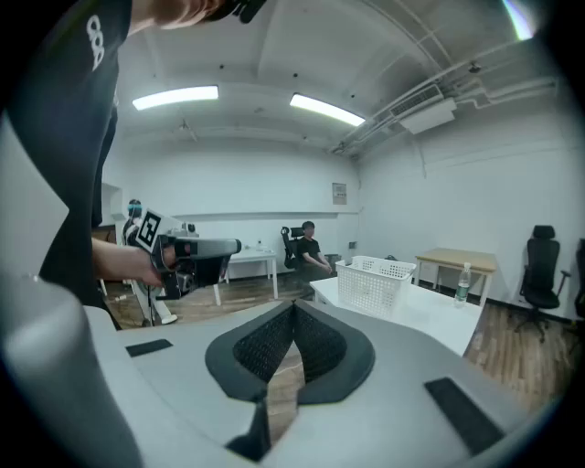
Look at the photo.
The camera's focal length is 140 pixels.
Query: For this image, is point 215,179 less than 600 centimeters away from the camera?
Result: yes
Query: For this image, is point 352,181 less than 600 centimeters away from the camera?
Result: yes
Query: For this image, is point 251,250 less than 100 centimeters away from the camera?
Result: no
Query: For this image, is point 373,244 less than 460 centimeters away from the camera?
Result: yes
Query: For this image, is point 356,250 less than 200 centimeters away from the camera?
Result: no
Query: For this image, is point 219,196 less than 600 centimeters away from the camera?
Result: yes
